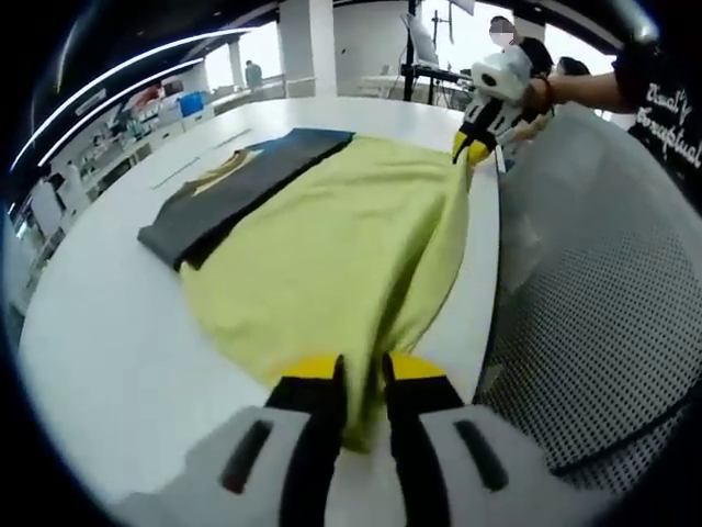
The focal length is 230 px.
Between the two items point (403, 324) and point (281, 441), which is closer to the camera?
point (281, 441)

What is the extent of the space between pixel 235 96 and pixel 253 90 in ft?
0.860

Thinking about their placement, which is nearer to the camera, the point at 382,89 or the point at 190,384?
the point at 190,384

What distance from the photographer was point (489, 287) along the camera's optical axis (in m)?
0.154

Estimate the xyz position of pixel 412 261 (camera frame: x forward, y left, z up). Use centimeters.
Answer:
(16.8, -3.8, -0.1)

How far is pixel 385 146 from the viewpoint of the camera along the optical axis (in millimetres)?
329

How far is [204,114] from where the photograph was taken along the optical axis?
1.634 metres

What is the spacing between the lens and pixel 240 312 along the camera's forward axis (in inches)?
5.66

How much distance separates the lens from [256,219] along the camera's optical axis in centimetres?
21.3

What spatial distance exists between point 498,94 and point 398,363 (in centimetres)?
34.5

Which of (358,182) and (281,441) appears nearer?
(281,441)

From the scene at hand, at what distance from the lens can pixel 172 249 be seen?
0.184 m

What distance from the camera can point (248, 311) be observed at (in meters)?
0.145

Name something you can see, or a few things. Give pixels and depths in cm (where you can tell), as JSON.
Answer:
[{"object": "white bench", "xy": [98, 331]}, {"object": "yellow garment", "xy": [330, 236], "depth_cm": 19.3}]

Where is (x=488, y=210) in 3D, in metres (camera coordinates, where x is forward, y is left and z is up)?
(0.219, -0.137, 0.053)

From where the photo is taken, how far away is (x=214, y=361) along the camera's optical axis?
0.396 feet

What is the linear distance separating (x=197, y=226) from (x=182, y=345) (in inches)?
5.39

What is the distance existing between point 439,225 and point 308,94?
12.778 ft
